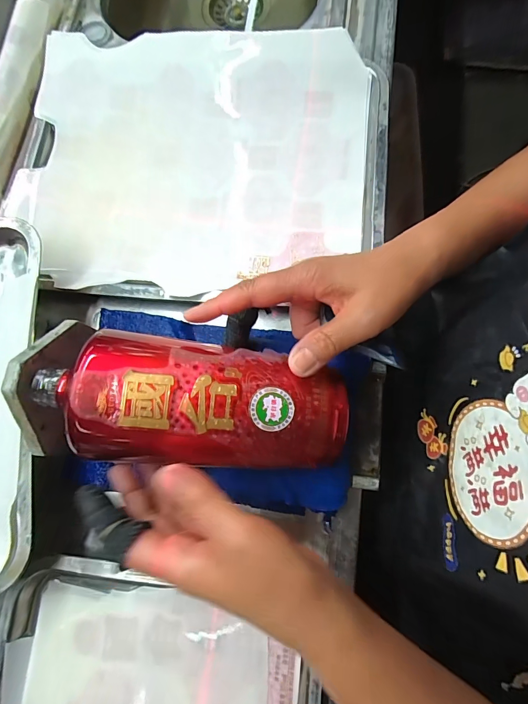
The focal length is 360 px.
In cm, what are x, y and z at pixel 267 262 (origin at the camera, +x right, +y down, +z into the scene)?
(0.4, -8.9, 36.0)

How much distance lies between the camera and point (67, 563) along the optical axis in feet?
0.988

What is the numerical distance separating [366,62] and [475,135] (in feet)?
4.042

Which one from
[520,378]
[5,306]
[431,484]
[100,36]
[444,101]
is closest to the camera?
[520,378]

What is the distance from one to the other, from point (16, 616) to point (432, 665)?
31.6cm

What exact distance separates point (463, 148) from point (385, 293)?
1.467 meters

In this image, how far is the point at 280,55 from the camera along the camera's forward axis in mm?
395

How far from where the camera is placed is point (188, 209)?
1.286 feet

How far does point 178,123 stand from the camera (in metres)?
0.419

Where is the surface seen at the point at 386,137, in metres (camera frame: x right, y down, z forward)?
(0.124, -0.217, 0.363)

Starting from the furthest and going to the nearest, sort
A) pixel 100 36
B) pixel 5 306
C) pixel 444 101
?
pixel 444 101 > pixel 100 36 > pixel 5 306

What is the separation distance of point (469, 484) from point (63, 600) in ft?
1.099

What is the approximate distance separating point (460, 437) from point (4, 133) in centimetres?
54.6

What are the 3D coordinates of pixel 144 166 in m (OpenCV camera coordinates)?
(-0.135, -0.210, 0.415)

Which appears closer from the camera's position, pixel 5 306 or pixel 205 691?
pixel 205 691

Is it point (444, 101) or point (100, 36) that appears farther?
point (444, 101)

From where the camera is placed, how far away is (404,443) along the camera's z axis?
311 mm

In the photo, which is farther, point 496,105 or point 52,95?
point 496,105

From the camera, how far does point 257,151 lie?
15.74 inches

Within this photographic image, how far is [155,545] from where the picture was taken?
8.00 inches

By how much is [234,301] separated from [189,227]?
186 mm

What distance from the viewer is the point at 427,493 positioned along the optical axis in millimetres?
278

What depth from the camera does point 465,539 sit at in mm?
233
